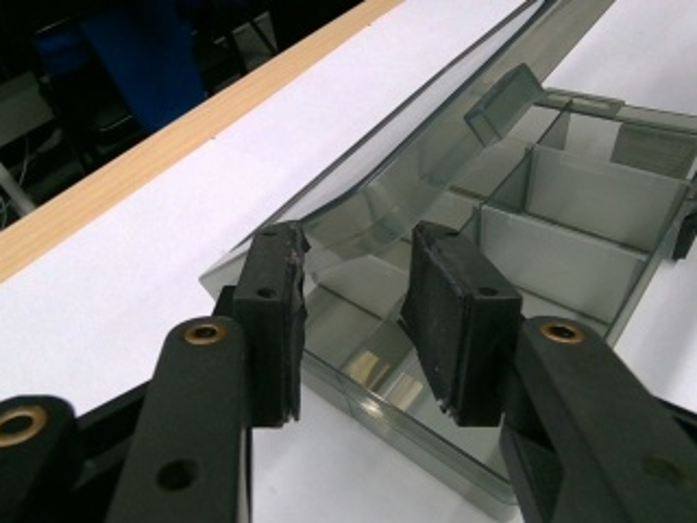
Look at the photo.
- extra depth of the point at 166,33 over the point at 59,426: 92.9 cm
- viewer distance to the point at 131,384: 22.0 cm
- farther of the point at 64,365 and the point at 390,35: The point at 390,35
- the point at 194,101 distance to camera: 107.6 cm
